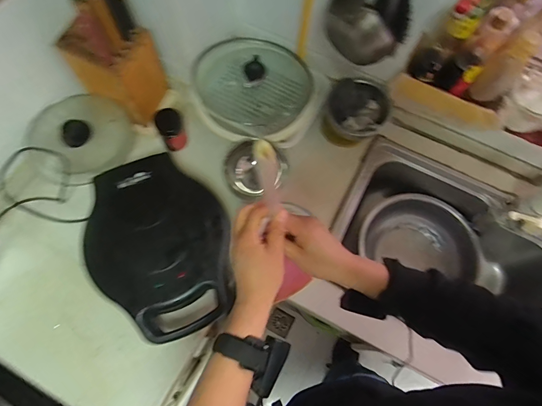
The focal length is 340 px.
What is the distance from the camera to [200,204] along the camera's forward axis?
0.765 m

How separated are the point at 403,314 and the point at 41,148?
0.832m

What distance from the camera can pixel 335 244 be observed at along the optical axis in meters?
0.473

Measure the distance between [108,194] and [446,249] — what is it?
3.075 feet

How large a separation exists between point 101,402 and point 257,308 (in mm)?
519

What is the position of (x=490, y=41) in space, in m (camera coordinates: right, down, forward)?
(0.453, -0.332, 0.712)

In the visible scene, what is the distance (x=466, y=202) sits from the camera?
96.0 cm

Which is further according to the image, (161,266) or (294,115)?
(294,115)

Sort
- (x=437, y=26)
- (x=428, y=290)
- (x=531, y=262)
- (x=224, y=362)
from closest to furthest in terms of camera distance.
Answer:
(x=224, y=362) < (x=428, y=290) < (x=437, y=26) < (x=531, y=262)

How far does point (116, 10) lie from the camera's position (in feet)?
2.331

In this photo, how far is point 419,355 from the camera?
690 mm

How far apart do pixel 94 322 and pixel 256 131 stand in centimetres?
59.6

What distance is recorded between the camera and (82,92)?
86.8 cm

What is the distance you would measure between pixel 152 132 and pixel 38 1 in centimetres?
34.4

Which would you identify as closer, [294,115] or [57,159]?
[57,159]

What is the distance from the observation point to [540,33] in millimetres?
656

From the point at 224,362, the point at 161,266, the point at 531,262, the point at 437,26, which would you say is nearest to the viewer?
the point at 224,362

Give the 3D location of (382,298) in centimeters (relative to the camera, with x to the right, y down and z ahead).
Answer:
(15.6, 13.4, 47.7)

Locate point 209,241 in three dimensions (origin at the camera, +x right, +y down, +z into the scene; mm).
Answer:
(-130, 81, 719)

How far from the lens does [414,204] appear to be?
1018mm

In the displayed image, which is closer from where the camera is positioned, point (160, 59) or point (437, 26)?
point (437, 26)

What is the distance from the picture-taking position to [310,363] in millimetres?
1374

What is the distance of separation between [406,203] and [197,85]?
684 millimetres
